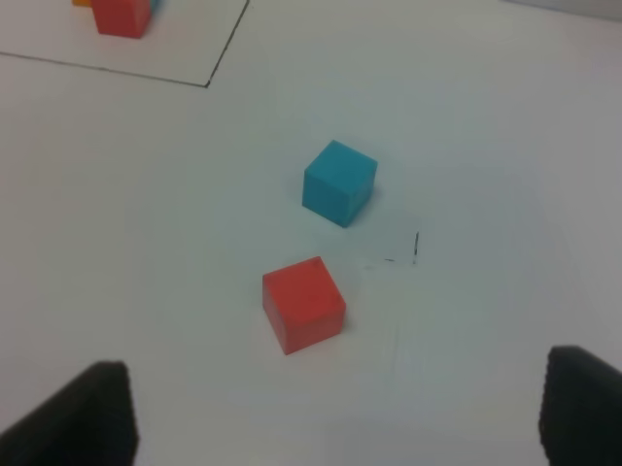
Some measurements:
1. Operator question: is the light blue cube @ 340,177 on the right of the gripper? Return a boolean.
True
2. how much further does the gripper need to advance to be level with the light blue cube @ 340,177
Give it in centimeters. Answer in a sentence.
The approach-axis offset between the TCP and the light blue cube @ 340,177 is 29.9 cm.
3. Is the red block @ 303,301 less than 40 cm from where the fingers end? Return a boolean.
True
